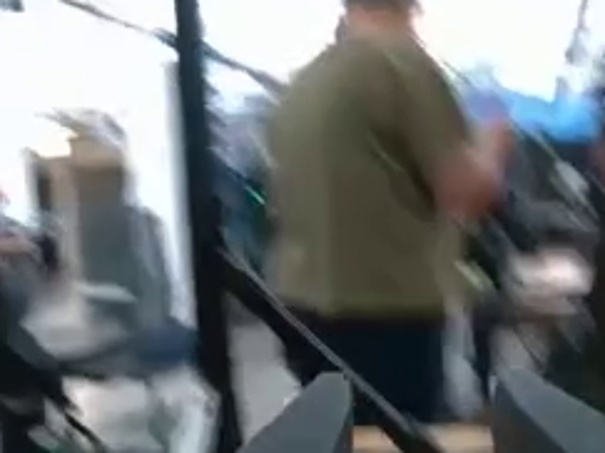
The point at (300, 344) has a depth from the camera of 31.5 in.
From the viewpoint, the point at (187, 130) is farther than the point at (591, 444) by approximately 29.0 in.
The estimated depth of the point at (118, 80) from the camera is 166.5 in.
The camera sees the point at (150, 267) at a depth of 143.8 in.
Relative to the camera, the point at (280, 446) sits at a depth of 3.1 in.
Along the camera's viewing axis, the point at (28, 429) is 35.2 in out.
